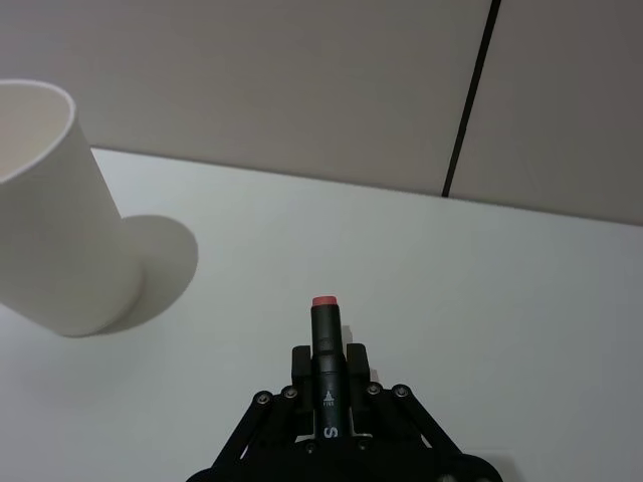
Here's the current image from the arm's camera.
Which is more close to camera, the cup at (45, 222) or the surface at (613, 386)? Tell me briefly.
The cup at (45, 222).
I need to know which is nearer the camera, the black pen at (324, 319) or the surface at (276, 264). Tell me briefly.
Going with the black pen at (324, 319).
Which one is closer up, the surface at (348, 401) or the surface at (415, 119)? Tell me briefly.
The surface at (348, 401) is the nearer one.
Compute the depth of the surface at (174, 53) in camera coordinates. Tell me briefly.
10.1 in or so.
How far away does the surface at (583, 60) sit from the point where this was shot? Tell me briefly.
Roughly 7.5 in.
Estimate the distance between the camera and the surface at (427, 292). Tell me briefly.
The depth is 8.8 in.
